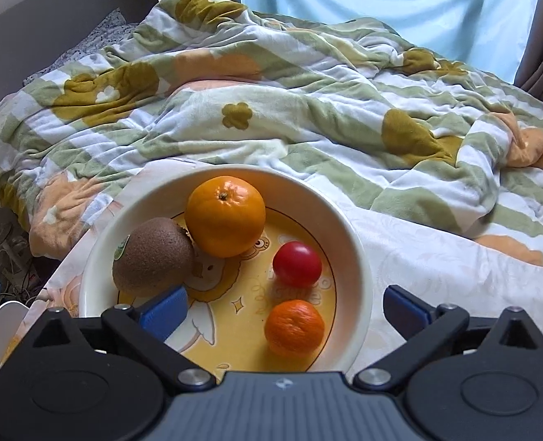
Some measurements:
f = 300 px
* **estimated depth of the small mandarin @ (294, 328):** 16 centimetres.
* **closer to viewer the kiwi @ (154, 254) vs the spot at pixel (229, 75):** The kiwi @ (154, 254).
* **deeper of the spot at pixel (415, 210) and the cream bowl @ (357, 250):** The spot at pixel (415, 210).
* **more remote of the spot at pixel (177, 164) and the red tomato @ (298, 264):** The spot at pixel (177, 164).
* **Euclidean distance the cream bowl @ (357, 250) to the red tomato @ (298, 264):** 4 centimetres.
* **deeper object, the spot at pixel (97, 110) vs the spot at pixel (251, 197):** The spot at pixel (97, 110).
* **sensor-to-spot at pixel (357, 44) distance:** 79 centimetres.
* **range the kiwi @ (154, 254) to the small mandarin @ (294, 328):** 10 centimetres.
